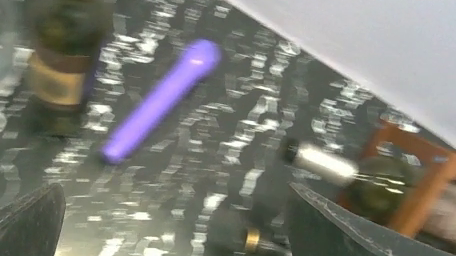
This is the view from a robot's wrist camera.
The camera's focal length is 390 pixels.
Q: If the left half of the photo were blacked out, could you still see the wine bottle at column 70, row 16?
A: no
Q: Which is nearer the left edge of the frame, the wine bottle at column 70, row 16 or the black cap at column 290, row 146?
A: the wine bottle
